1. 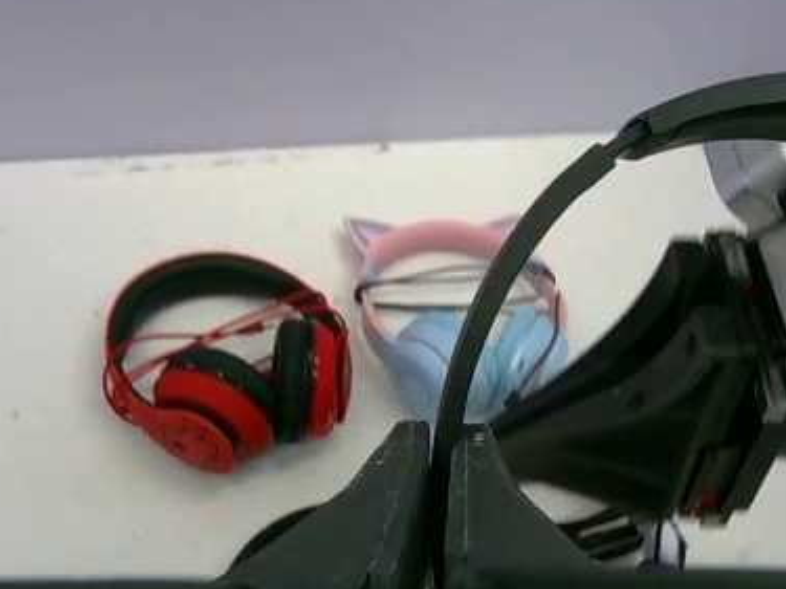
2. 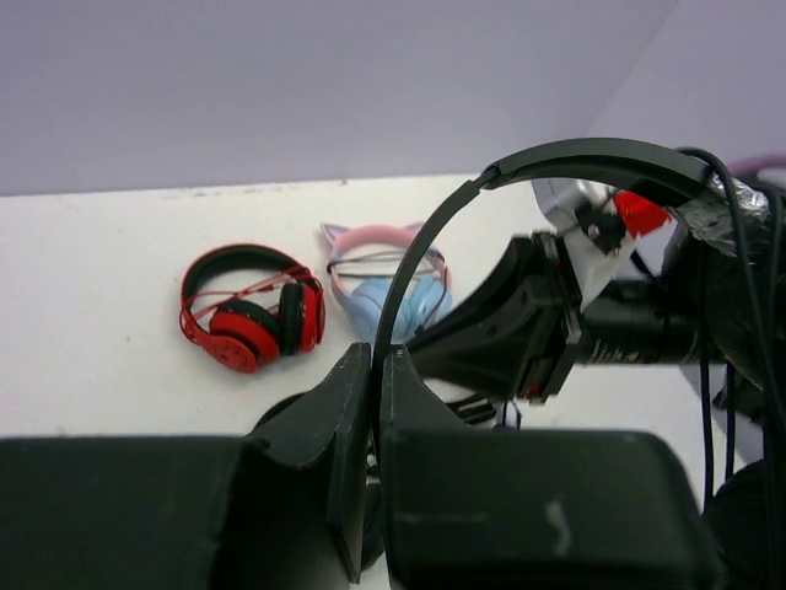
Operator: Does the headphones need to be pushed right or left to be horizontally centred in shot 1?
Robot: right
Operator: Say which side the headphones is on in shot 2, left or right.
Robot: left
